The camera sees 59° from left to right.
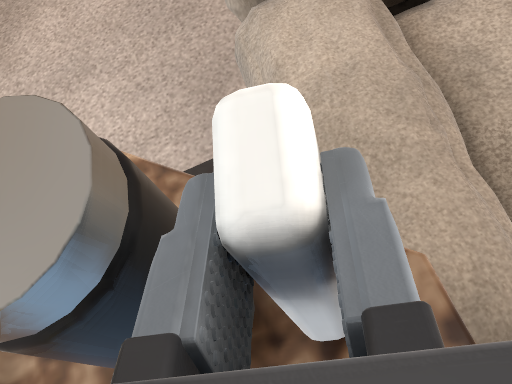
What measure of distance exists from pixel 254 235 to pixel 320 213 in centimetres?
1.5

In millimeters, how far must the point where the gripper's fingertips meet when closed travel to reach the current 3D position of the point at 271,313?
147

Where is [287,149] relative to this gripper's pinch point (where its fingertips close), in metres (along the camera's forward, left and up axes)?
(-0.029, 0.001, 0.015)

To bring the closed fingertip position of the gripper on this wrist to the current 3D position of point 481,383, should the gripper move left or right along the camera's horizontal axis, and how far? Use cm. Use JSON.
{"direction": "right", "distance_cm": 2.1}

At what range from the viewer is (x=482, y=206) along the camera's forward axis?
0.57 m

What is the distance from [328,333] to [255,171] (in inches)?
4.94

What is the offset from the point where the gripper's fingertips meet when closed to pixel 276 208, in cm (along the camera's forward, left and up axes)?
(-3.5, 0.4, 0.2)

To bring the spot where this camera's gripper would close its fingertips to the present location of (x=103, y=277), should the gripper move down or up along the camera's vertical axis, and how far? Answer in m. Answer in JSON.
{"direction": "down", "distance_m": 0.019}

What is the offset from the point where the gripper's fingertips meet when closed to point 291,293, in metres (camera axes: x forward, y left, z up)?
(0.000, -0.002, -0.024)

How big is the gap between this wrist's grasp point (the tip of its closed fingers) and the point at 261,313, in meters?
0.15

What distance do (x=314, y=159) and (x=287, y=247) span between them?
0.073 ft

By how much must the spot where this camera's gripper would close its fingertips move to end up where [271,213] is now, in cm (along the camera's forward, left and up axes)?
(-3.5, 0.5, 0.1)

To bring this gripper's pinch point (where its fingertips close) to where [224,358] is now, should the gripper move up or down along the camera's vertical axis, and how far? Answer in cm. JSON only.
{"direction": "down", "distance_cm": 3.0}

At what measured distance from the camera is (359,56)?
2.318 ft

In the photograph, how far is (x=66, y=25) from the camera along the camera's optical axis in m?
1.86

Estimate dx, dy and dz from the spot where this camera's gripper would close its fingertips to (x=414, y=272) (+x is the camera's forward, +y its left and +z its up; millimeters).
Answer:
(122, -81, -39)

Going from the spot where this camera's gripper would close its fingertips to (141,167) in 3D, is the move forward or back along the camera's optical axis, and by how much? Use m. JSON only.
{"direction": "forward", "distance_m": 0.200}

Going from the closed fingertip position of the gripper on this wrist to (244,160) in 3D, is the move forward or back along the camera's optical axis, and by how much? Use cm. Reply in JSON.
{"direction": "back", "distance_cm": 2.9}

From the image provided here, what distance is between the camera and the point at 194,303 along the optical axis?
0.290 ft

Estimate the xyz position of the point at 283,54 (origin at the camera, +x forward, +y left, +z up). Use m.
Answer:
(0.743, -0.045, 0.227)
